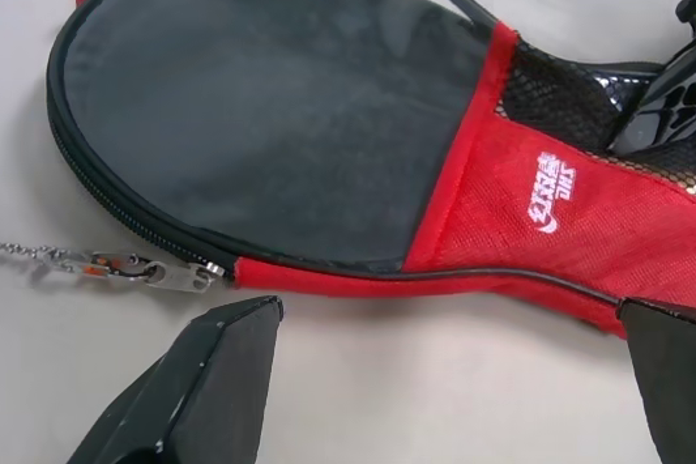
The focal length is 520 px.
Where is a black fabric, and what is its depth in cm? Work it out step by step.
Location: (274, 101)
Edge pixels: (79, 29), (443, 161)
Apparent size = sqrt((443 - 79)**2 + (161 - 29)**2) = 387 px
Physical size ~ 13.8 cm
Depth = focal length * physical size / apparent size = 520 * 13.8 / 387 = 18.5 cm
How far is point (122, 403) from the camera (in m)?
0.064
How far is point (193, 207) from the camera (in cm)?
16.5
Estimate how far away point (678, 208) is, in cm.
19.5
